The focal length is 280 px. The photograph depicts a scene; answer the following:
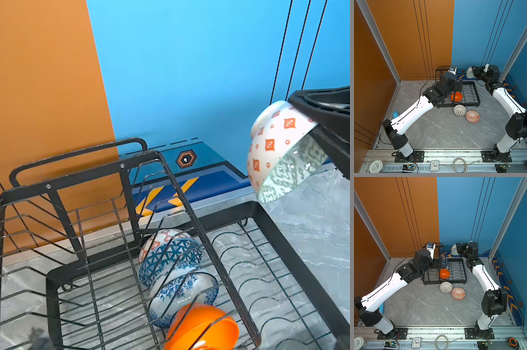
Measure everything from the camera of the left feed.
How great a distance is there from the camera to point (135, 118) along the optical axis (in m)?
0.52

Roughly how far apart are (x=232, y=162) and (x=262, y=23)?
27.5cm

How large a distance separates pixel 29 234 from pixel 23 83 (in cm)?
30.2

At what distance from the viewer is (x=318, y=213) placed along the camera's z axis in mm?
629

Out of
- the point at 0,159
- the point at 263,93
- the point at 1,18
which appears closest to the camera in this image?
the point at 1,18

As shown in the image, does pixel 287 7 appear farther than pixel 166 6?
Yes

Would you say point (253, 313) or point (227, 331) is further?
point (253, 313)

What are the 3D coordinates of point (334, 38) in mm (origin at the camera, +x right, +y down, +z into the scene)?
(310, -245, 540)

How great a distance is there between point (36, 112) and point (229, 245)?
0.40m

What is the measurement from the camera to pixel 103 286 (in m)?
0.52

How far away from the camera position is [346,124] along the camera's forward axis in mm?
191

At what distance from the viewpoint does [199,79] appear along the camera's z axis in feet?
1.67

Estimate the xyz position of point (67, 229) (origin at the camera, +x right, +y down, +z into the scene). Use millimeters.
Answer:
(-157, 76, 431)

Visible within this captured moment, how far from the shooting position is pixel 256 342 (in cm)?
22.1

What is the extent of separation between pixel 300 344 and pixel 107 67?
50.1 cm

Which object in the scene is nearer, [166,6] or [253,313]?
[166,6]

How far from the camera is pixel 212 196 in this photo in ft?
2.31

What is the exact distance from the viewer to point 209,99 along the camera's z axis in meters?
0.54

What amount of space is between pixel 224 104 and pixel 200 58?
0.344 feet

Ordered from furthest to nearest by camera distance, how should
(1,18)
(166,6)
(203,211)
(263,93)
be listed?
(203,211) → (263,93) → (166,6) → (1,18)

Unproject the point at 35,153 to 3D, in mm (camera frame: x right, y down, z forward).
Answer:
(-230, -31, 499)

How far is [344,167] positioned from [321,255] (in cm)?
41.5

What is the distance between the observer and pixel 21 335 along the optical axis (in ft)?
1.57
